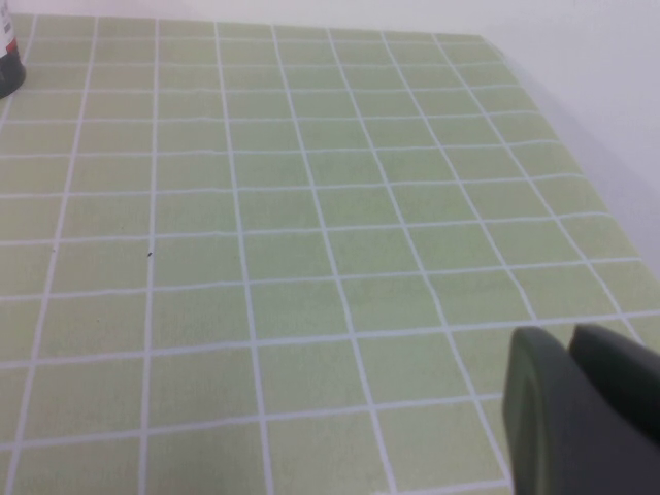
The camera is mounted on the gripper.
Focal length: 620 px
In the real scene, the spot at pixel (602, 97) and the spot at pixel (140, 73) are separated by 43.7 centimetres, point to point.
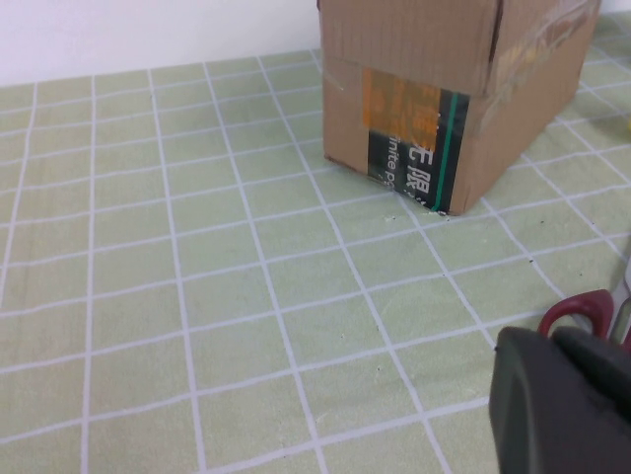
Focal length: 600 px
In the real scene, the spot at pixel (103, 62) and the spot at pixel (81, 268) are separated by 26.1 centimetres, point to point.
